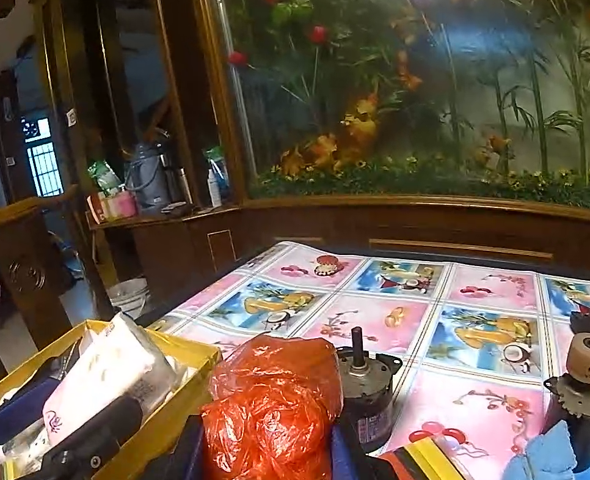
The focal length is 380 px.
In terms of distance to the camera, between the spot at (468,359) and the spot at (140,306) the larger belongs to the spot at (140,306).
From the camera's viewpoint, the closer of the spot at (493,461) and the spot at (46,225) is the spot at (493,461).
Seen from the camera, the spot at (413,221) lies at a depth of 1.3 metres.
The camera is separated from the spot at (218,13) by 1.4 metres.
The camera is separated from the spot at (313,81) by 1.4 metres.
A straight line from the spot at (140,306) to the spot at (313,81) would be 1.4 metres long.
